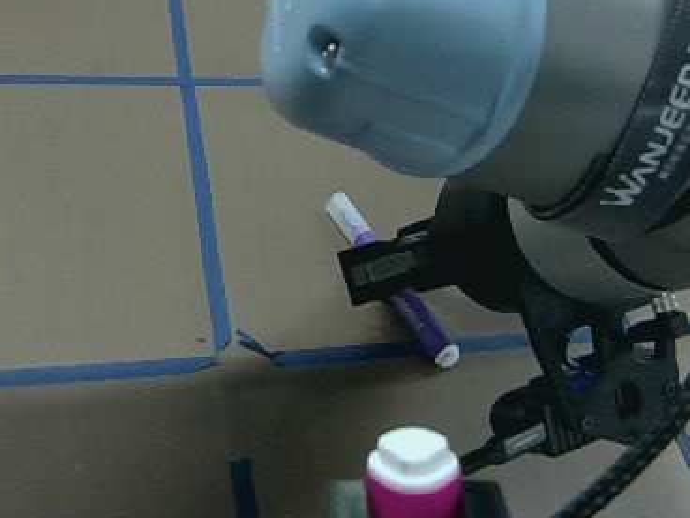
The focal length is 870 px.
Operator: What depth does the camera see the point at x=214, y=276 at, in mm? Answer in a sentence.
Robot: The depth of the point at x=214, y=276 is 497 mm.
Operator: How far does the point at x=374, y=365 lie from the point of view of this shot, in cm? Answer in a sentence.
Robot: The camera sees the point at x=374, y=365 at a depth of 47.4 cm.
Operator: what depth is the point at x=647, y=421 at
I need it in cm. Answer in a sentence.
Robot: The point at x=647, y=421 is at a depth of 34.7 cm.
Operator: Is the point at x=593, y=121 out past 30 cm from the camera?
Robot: no
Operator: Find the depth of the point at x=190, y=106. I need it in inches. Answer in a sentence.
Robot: Seen from the camera, the point at x=190, y=106 lies at a depth of 23.4 in.
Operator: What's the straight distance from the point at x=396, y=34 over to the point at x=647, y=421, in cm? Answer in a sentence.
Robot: The direct distance between the point at x=396, y=34 and the point at x=647, y=421 works out to 23.1 cm.
